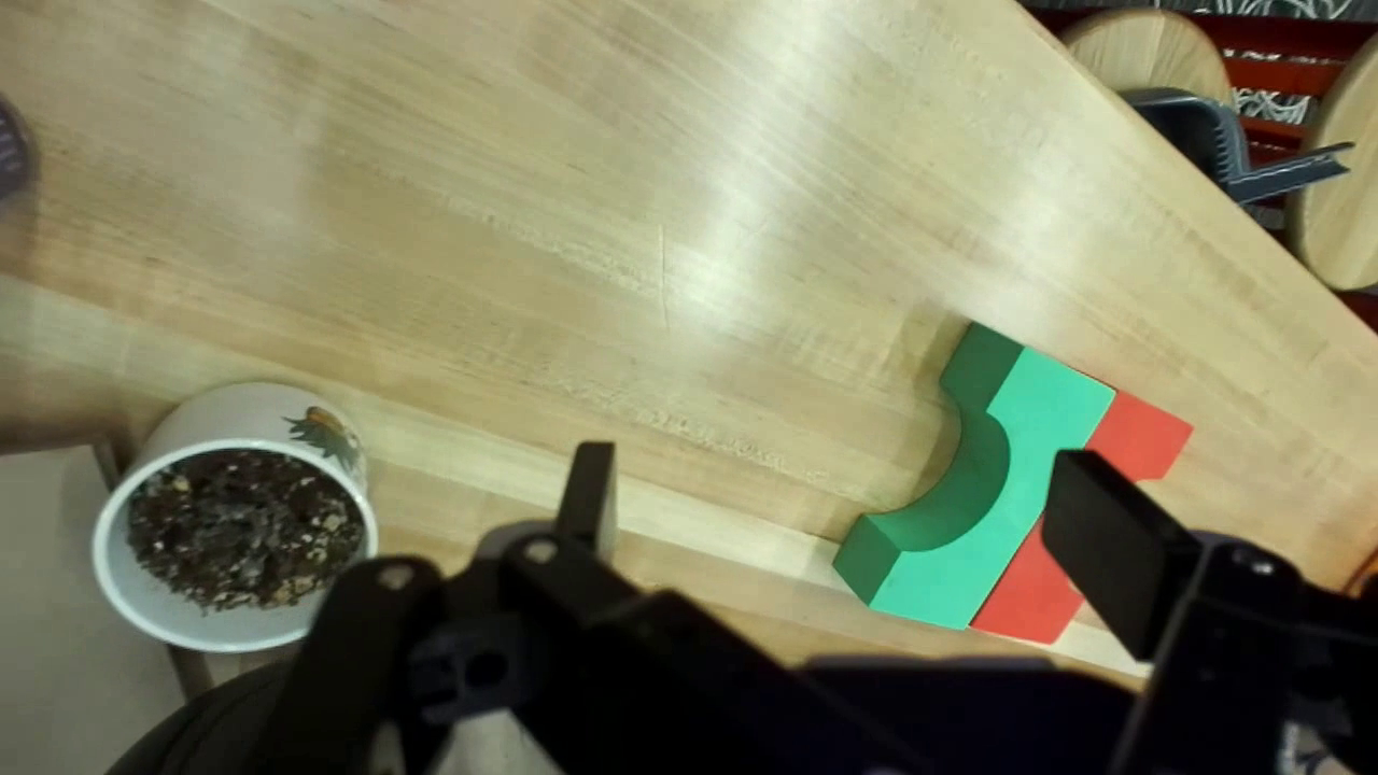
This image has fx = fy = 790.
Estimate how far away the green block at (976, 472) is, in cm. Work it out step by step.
True size: about 14.8 cm
Edges: (894, 613), (1045, 356)
Size in the image = sqrt((1045 - 894)^2 + (613 - 356)^2) = 298 px
Depth = focal length * true size / size in the image = 790 * 14.8 / 298 = 39.2 cm
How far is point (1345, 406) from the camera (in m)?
0.540
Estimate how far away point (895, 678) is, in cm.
9.3
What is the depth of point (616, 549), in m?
0.373
